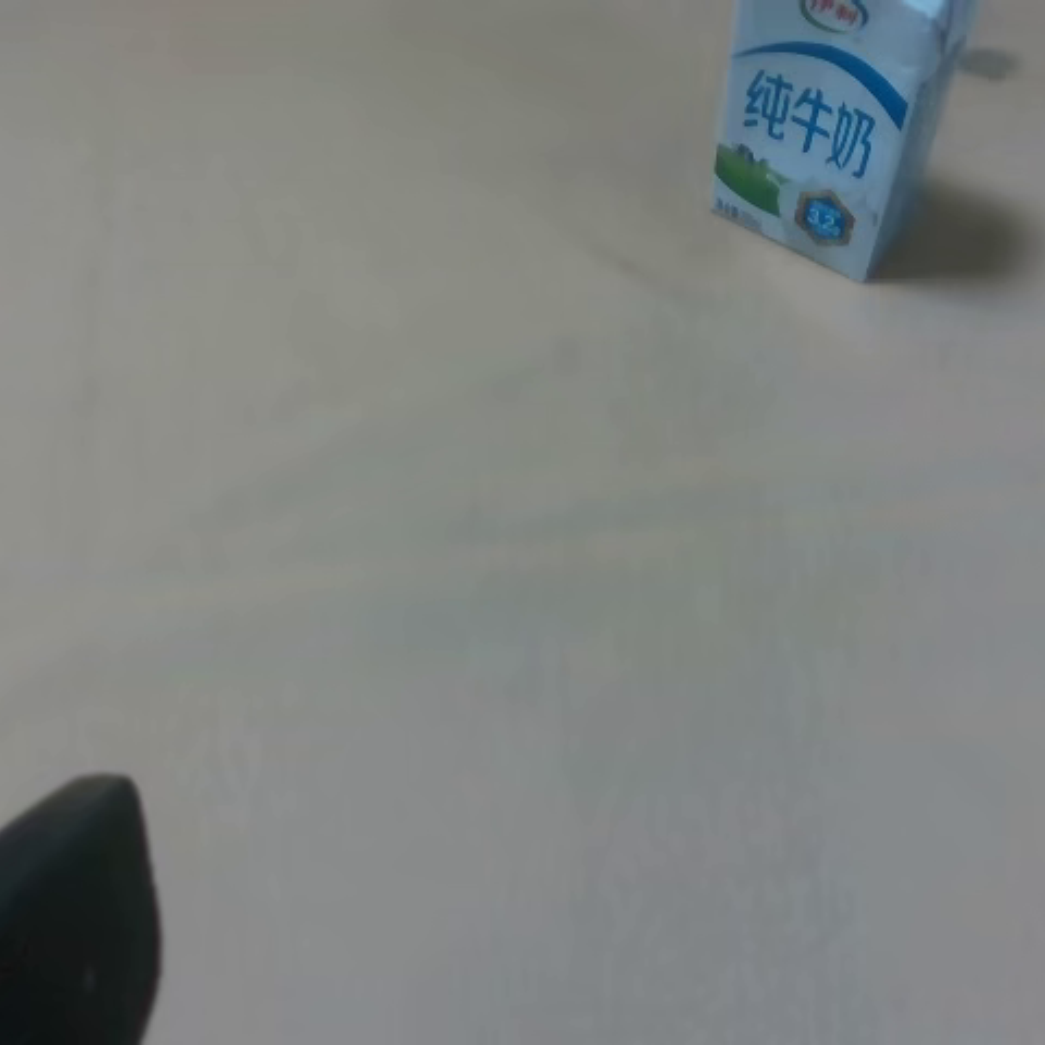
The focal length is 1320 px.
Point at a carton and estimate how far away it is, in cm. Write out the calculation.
Pixel: (837, 81)
Edge pixels: (720, 112), (929, 142)
Span in the image = sqrt((929 - 720)^2 + (142 - 112)^2) = 211 px
Actual span ≈ 6.9 cm
Depth = focal length * actual span / span in the image = 1320 * 6.9 / 211 = 43.2 cm
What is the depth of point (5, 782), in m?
0.368
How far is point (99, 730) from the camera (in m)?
0.376
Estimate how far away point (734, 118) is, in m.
0.448
